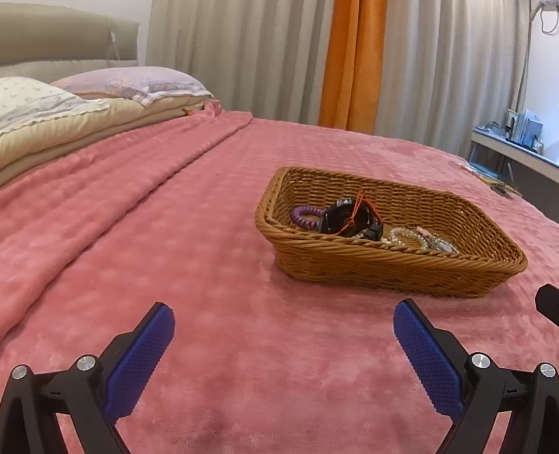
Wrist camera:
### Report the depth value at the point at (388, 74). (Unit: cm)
166.5 centimeters

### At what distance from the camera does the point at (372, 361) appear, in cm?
17.2 centimeters

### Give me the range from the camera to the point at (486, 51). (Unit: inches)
55.4 inches

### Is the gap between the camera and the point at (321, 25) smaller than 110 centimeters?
No

